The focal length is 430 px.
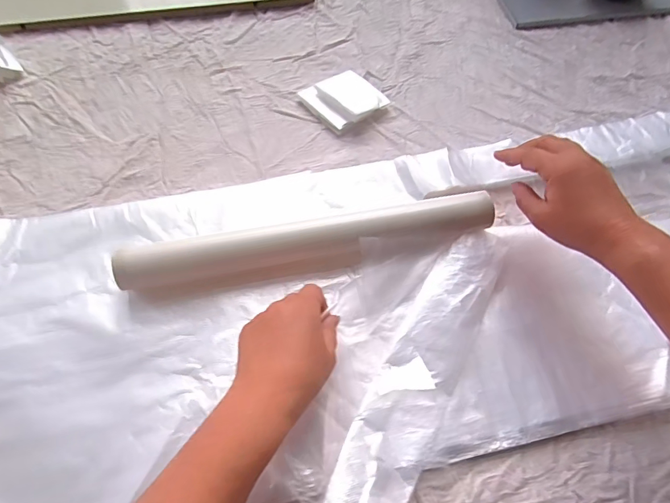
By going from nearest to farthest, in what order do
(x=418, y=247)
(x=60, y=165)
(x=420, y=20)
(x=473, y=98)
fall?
(x=418, y=247), (x=60, y=165), (x=473, y=98), (x=420, y=20)

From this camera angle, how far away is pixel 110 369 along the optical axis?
36.9 centimetres

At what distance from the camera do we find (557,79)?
1.903 feet

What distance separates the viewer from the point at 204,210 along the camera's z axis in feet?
1.476

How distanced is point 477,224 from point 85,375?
0.385 meters

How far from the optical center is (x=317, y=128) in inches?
20.80

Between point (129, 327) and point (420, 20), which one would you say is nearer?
point (129, 327)

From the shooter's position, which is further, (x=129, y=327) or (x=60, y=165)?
(x=60, y=165)

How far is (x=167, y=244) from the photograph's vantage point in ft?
1.332

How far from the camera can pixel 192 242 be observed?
1.362 ft

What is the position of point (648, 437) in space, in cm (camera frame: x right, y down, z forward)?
(26.7, 15.8, 36.5)

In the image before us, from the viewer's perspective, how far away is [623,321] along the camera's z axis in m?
0.398

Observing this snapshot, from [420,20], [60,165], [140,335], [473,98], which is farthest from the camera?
[420,20]

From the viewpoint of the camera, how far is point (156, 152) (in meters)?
0.502

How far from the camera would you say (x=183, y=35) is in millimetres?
608

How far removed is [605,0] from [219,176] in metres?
0.665

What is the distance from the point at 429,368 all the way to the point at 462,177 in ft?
0.707

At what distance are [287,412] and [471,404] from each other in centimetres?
16.8

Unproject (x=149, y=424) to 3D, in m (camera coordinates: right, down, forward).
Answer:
(-0.150, 0.140, 0.347)

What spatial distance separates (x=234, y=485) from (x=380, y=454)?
129 mm

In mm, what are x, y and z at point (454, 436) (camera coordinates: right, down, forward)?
(98, 150, 349)

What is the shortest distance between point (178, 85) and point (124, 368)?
37.2 centimetres
